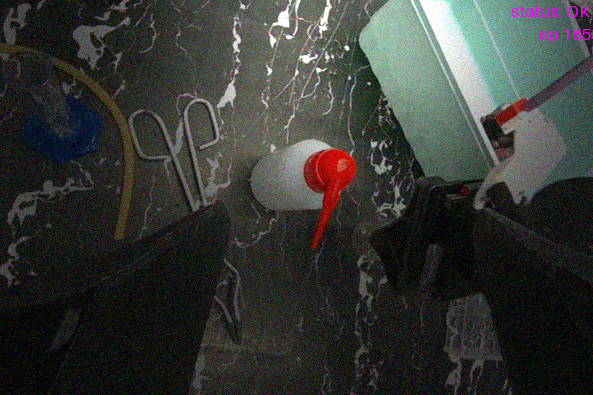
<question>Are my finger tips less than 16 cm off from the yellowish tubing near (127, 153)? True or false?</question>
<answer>false</answer>
